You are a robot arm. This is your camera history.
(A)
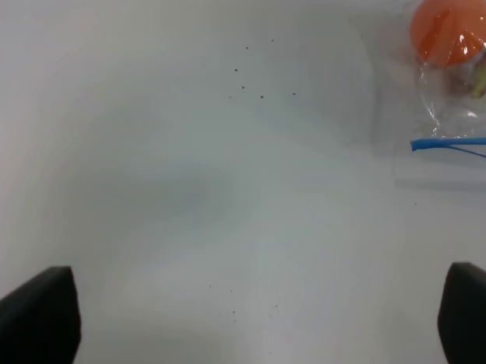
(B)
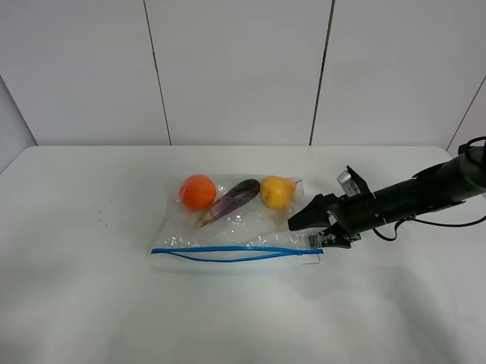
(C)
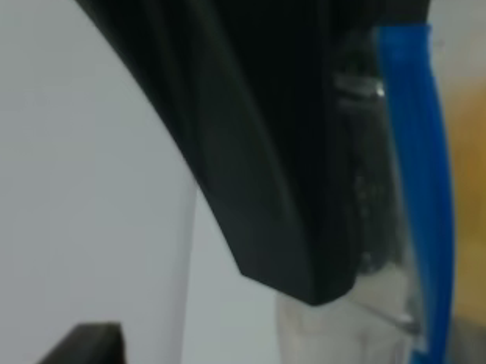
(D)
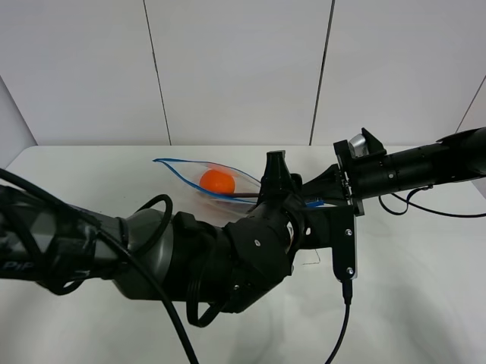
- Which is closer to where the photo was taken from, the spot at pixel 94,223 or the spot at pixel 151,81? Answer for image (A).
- the spot at pixel 94,223
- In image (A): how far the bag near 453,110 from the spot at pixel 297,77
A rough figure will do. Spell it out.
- one hundred sixty-one millimetres
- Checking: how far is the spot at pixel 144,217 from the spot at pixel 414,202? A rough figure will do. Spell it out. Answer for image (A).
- two hundred thirty-four millimetres
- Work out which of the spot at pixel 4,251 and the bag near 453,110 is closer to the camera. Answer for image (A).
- the spot at pixel 4,251
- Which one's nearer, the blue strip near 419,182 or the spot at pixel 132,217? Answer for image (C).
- the blue strip near 419,182
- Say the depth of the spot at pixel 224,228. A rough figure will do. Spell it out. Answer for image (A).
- three hundred ninety-eight millimetres
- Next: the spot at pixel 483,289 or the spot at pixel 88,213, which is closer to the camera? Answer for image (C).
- the spot at pixel 483,289
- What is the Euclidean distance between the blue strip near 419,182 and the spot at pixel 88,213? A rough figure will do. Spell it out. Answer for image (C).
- four hundred sixty-five millimetres
